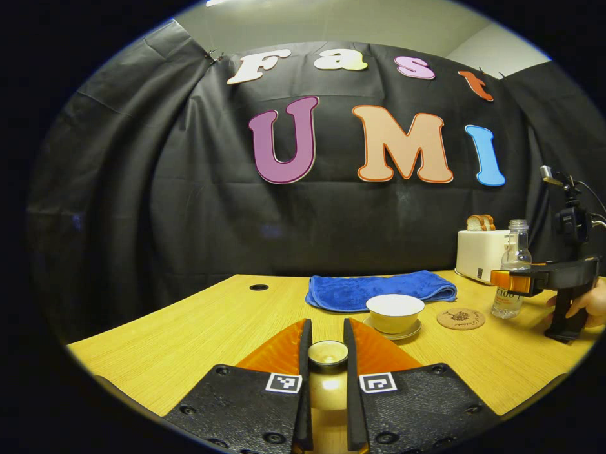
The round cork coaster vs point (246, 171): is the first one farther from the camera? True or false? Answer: False.
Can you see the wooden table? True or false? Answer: True.
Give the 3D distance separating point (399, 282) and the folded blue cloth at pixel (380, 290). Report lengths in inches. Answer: Approximately 2.9 inches.
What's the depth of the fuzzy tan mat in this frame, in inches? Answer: Not in frame.
